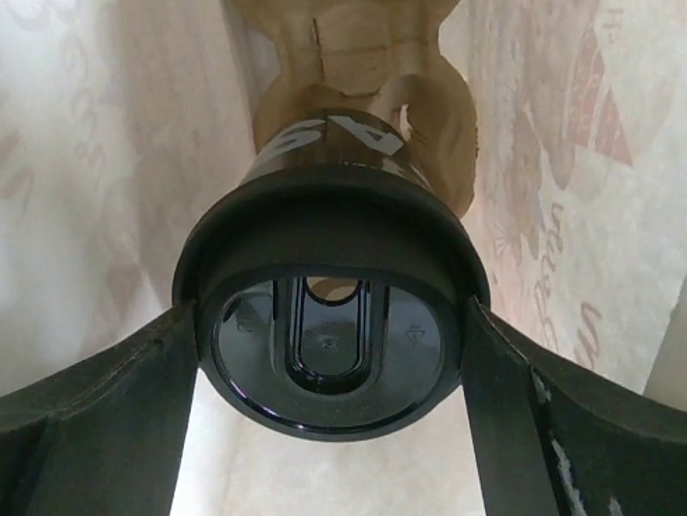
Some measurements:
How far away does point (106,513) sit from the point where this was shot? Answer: 0.085 m
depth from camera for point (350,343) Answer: 0.147 m
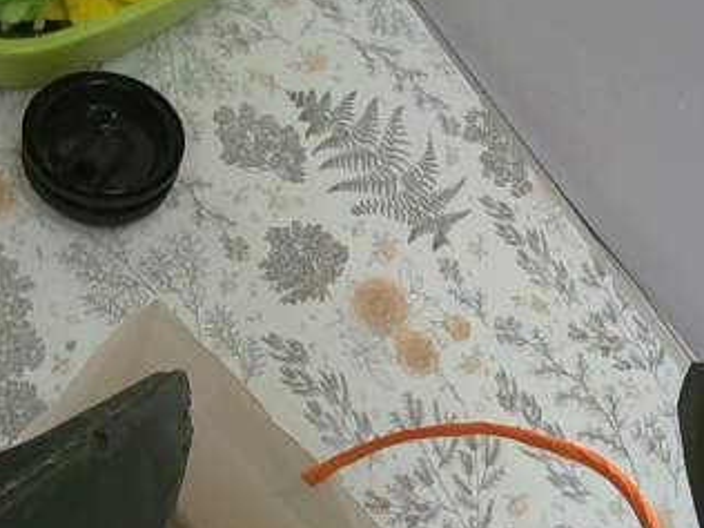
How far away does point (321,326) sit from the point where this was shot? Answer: 0.577 m
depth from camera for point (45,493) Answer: 0.099 m
